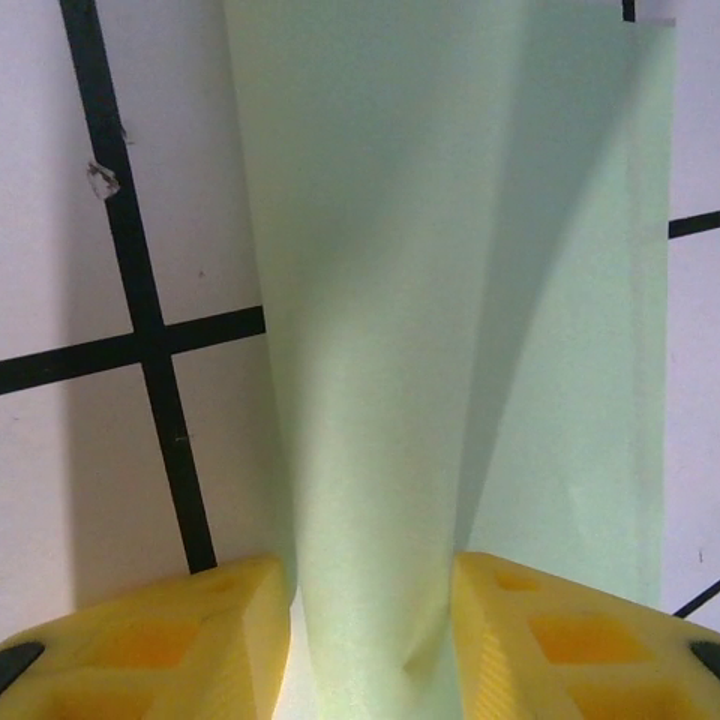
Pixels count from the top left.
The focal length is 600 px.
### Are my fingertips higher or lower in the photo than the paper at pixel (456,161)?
Lower.

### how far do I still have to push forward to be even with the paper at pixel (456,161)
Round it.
3 centimetres.

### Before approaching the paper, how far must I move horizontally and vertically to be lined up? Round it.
2 centimetres to the right, 6 centimetres up.

